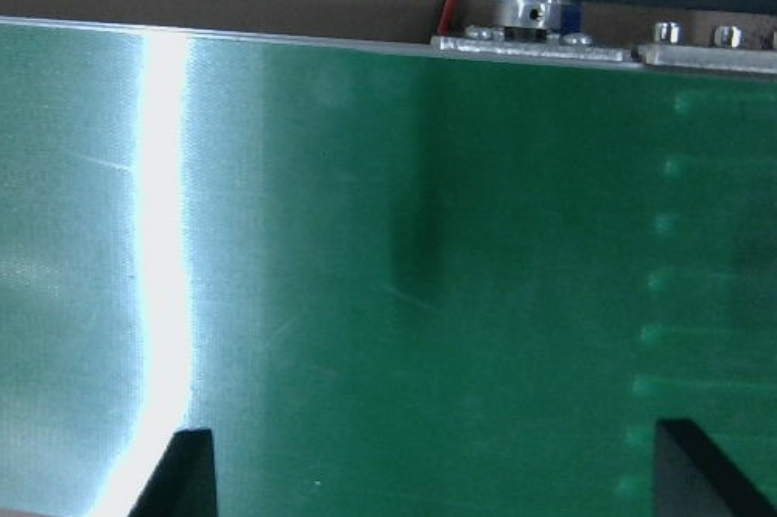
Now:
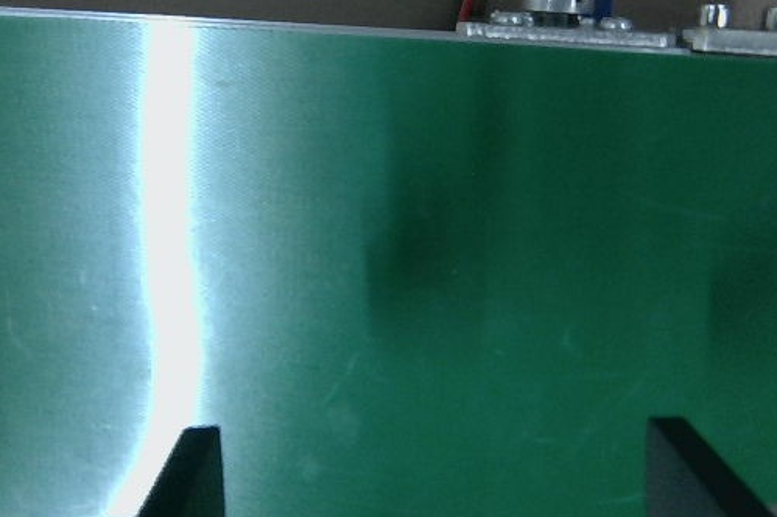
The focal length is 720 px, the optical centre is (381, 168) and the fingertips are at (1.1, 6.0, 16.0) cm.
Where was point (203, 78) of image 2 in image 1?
[196, 87]
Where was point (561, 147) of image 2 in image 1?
[527, 152]
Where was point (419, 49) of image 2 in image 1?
[396, 61]
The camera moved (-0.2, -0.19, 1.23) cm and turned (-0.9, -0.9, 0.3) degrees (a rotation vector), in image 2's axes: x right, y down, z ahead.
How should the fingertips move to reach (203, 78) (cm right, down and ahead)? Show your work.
In image 1: (196, 87)
Lens distortion: small
Without the rotation = (196, 87) rotated by (0.9, 0.9, -0.3) degrees = (207, 77)
Parallax in x = 207 − 203 = 4 px, too small to triangulate
Estimated depth ≈ 17.6 cm
Right of the camera = (x − centre x) × depth ÷ focal length = (203 − 381) × 17.6 ÷ 720 = -4.4 cm
Down from the camera = (y − centre y) × depth ÷ focal length = (78 − 168) × 17.6 ÷ 720 = -2.2 cm
Offset = (right, down, depth) − fingertips = (-4.4, -2.2, 17.6) − (1.1, 6.0, 16.0) = (-5.5, -8.2, 1.6) cm
Between the fingers? no
